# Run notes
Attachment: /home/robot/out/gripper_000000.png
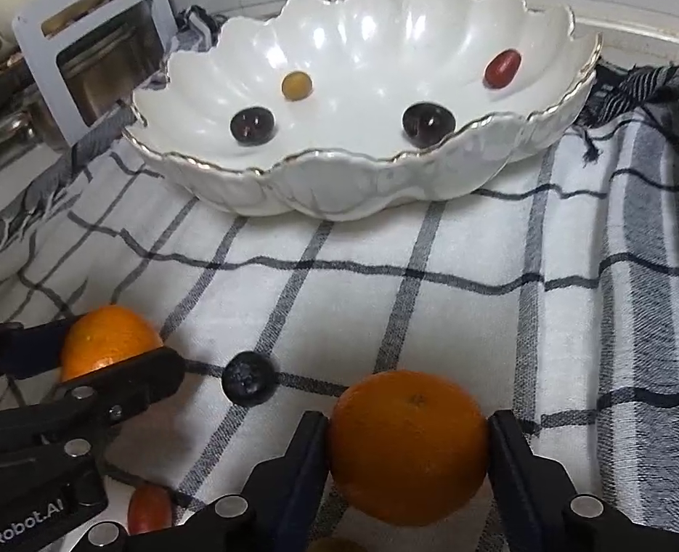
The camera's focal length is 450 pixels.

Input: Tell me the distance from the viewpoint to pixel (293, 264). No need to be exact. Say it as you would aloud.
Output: Twenty-two centimetres
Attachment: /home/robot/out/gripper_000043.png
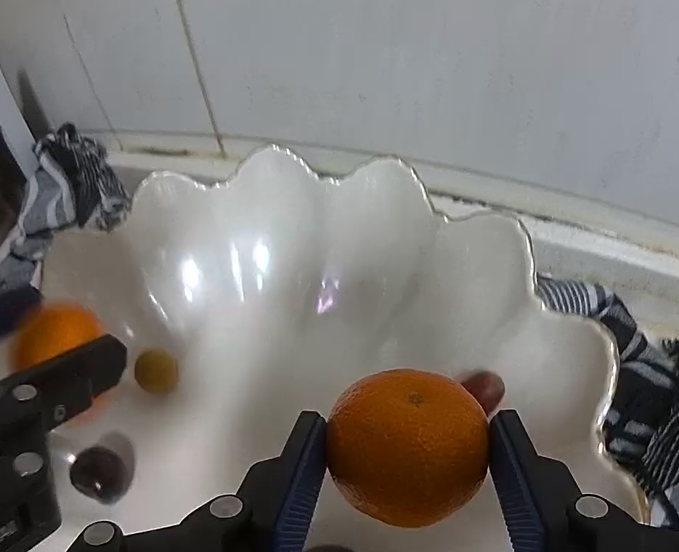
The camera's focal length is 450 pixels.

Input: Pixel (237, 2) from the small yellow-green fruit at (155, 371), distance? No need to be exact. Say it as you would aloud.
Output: Eighteen centimetres
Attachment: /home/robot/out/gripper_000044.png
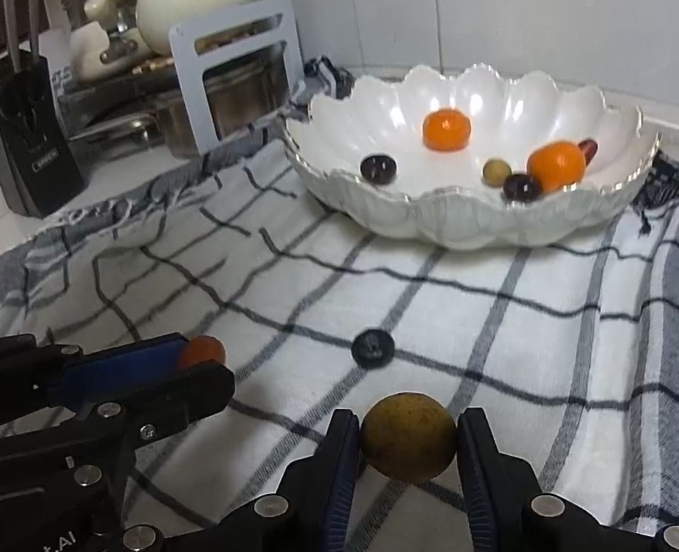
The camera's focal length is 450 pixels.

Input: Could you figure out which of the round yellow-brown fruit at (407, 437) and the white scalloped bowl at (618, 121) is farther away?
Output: The white scalloped bowl
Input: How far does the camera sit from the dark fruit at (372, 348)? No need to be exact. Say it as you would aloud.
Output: Twenty-two centimetres
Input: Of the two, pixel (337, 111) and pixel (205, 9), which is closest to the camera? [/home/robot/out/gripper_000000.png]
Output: Pixel (337, 111)
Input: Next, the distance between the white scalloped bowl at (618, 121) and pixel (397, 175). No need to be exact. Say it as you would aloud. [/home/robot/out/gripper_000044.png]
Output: Twenty centimetres
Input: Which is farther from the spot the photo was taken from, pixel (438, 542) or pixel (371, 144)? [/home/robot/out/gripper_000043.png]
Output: Pixel (371, 144)
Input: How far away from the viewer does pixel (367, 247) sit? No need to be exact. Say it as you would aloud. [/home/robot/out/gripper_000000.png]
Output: Twenty-one centimetres
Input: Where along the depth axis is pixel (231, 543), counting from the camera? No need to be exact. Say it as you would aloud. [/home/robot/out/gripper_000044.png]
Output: Seven centimetres
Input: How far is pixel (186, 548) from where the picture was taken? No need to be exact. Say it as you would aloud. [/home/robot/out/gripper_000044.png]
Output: Seven centimetres
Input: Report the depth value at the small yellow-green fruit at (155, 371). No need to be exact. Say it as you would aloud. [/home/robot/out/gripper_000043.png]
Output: Twenty-one centimetres
